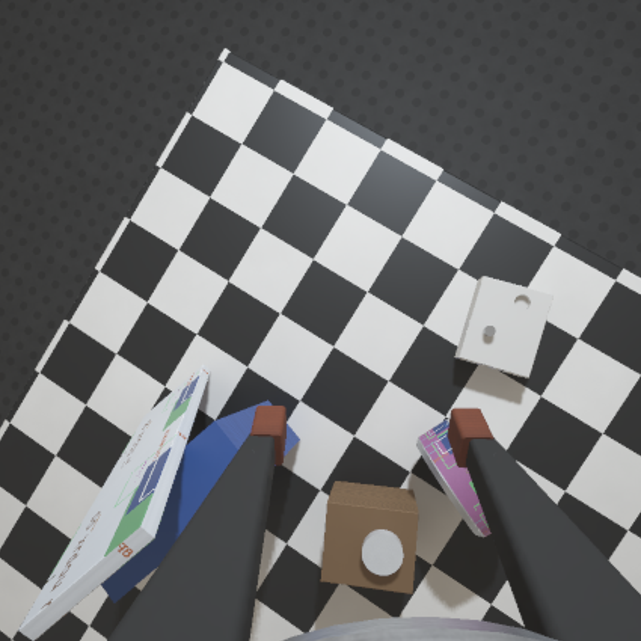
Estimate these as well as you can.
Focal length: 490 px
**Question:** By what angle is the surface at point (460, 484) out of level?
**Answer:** 11°

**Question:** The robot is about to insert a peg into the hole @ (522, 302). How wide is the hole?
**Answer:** 1.3 cm

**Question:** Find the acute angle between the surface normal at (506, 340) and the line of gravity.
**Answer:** 0°

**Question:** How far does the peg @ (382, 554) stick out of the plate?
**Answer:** 0.9 cm

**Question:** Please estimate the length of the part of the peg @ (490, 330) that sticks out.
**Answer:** 0.7 cm

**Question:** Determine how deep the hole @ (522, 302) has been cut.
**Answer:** 0.5 cm

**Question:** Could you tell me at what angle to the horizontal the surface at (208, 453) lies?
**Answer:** 0°

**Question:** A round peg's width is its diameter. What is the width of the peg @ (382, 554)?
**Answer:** 3.0 cm

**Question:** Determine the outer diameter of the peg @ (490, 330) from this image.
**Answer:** 0.9 cm

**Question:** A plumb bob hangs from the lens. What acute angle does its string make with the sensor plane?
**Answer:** 82°

